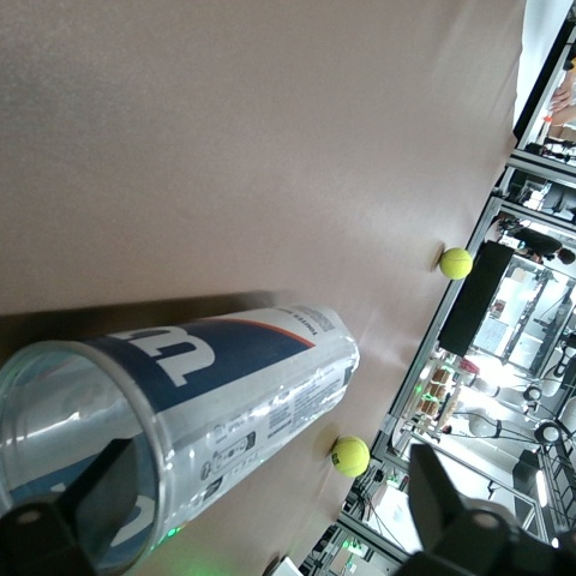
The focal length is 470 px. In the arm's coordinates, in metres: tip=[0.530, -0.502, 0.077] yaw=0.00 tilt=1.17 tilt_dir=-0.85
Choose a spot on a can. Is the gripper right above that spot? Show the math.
Can: at (215, 393)
Going straight down, the gripper lands at: (239, 447)
Offset right in the image ≈ 0.006 m (measured in the arm's xy plane; from this camera angle, the point appears left of the landing spot)
Offset up in the image ≈ 0.020 m
Image right, in the arm's axes = (cos(yaw), sin(yaw)) = (cos(0.00), sin(0.00)) = (1.000, 0.000)
Image up, in the arm's axes = (-sin(yaw), cos(yaw)) = (0.000, 1.000)
Move = offset right × image right + offset up × image up = 0.006 × (1.000, 0.000) + 0.020 × (0.000, 1.000) = (0.006, 0.020) m
New position = tip + move = (0.530, -0.502) + (0.006, 0.020) = (0.536, -0.482) m
Length of the move = √(0.006² + 0.020²) = 0.021 m
Lined up (within 0.02 m)? 0.021 ≥ 0.02, so no
